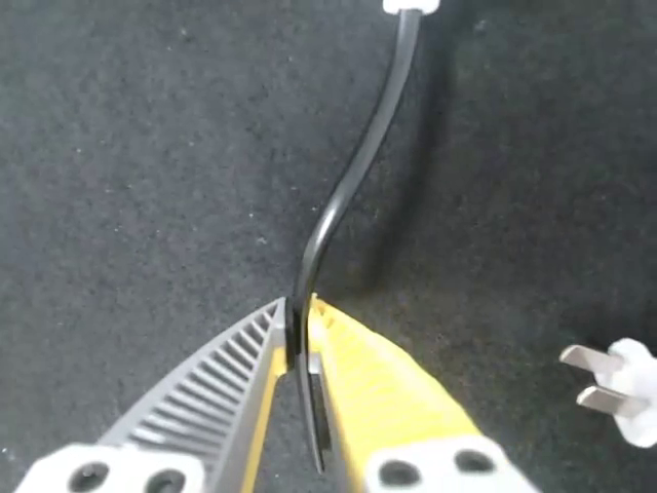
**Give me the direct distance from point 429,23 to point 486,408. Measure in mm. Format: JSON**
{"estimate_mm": 101}

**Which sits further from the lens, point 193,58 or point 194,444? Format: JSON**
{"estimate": "point 193,58"}

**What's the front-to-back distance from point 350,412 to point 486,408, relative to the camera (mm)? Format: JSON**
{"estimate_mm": 44}

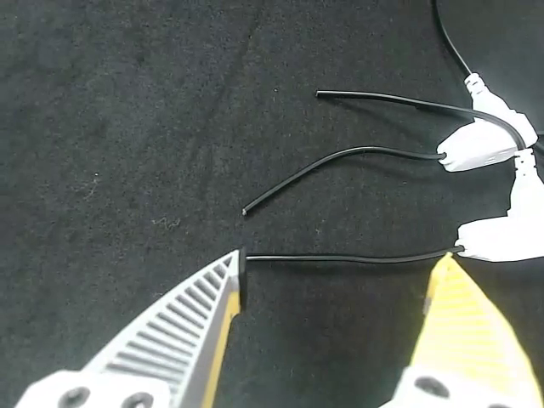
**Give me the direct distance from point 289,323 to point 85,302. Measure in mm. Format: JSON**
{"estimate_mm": 97}

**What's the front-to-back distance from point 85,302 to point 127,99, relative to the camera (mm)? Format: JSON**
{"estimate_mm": 35}

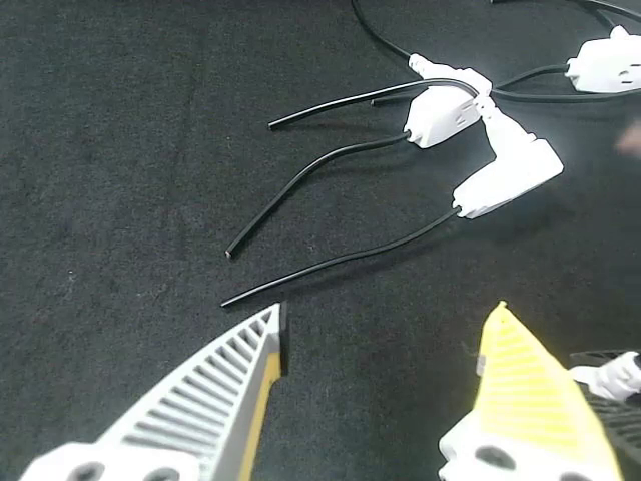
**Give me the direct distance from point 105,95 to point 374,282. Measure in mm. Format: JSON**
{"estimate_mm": 204}

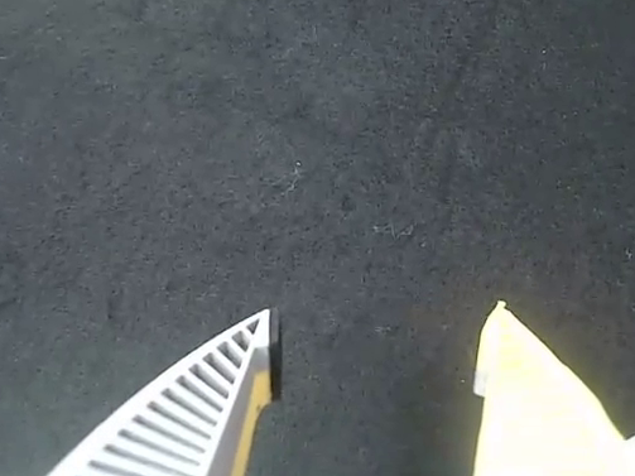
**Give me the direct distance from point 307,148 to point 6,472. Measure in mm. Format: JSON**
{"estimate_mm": 147}

